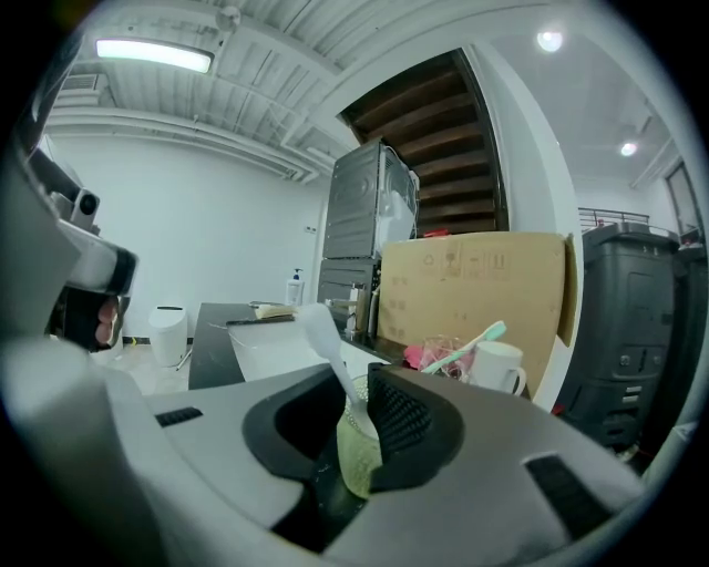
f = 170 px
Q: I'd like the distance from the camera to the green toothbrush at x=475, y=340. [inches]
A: Its depth is about 8.9 inches.
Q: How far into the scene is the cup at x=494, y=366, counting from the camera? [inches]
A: The cup at x=494, y=366 sits about 7.5 inches away.
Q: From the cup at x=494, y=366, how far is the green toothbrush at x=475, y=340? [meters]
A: Close to 0.049 meters.
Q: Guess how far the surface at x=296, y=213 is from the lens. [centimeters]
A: Maybe 248.2 centimeters.
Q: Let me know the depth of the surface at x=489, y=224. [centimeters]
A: Approximately 157.4 centimeters.
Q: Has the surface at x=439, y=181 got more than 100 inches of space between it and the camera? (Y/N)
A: N
